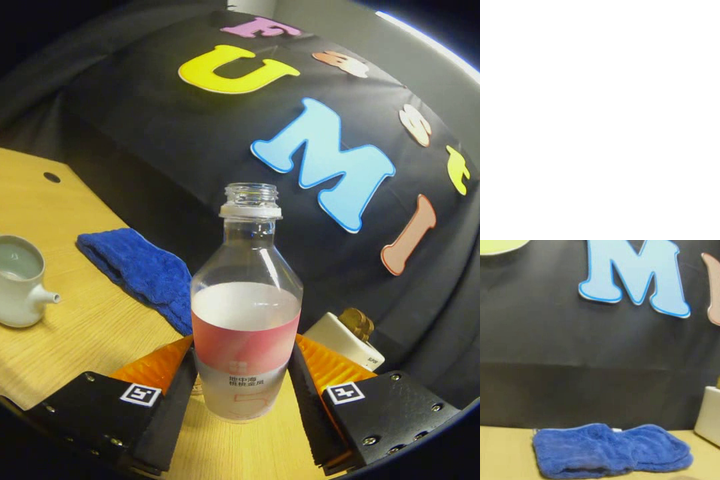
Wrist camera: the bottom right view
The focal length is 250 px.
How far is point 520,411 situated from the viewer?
0.58 m

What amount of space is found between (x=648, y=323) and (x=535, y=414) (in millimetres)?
443

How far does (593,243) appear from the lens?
2.121ft

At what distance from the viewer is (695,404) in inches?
32.01

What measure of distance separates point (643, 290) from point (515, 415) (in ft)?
1.81

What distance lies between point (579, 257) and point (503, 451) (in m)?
0.60

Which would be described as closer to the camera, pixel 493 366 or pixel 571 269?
pixel 493 366

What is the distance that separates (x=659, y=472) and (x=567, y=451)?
0.695ft

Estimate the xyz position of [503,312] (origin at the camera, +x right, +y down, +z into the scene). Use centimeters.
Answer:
(-22.6, -13.7, 54.5)

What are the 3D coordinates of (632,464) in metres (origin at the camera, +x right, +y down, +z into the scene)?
(0.082, 0.220, 0.435)

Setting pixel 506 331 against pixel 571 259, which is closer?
pixel 506 331

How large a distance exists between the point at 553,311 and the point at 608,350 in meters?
0.19

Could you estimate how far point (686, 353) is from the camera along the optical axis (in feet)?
2.56

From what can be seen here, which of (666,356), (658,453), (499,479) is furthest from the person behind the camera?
(666,356)

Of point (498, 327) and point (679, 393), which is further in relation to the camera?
point (679, 393)

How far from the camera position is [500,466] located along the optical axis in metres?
0.37

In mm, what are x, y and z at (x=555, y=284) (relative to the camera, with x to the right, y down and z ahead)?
(-101, -223, 599)

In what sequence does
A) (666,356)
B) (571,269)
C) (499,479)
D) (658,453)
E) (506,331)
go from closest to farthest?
(499,479) → (658,453) → (506,331) → (571,269) → (666,356)

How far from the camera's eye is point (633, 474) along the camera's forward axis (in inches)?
17.21

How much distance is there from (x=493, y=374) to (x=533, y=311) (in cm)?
20.7

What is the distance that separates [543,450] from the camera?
1.445 feet

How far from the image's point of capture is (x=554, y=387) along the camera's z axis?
60.8 cm

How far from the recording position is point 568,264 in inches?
24.25
